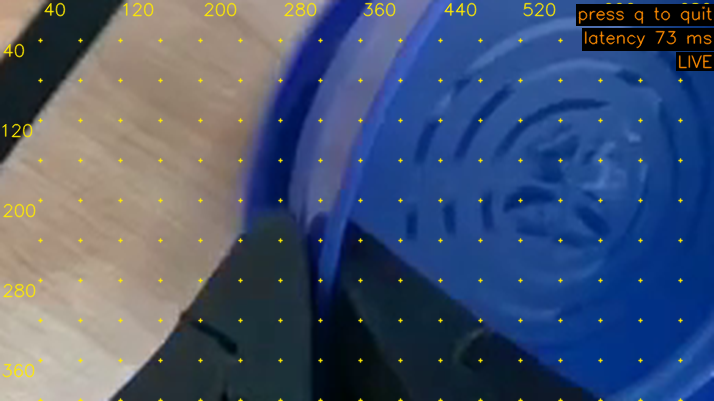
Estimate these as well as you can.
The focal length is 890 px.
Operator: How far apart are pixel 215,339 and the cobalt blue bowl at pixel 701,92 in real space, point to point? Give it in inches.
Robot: Approximately 4.6 inches.
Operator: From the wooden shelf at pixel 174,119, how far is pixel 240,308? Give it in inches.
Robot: Approximately 4.6 inches.
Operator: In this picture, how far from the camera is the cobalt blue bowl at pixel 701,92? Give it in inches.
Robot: Approximately 6.4 inches.
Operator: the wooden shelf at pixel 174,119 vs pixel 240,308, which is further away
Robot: The wooden shelf at pixel 174,119.
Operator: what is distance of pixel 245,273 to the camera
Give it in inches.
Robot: Approximately 3.4 inches.
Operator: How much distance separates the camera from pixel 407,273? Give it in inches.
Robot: Approximately 3.5 inches.
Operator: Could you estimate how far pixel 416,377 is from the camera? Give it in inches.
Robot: Approximately 2.8 inches.
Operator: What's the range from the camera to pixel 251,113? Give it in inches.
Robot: Approximately 7.7 inches.
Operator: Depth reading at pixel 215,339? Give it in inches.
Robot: Approximately 2.9 inches.
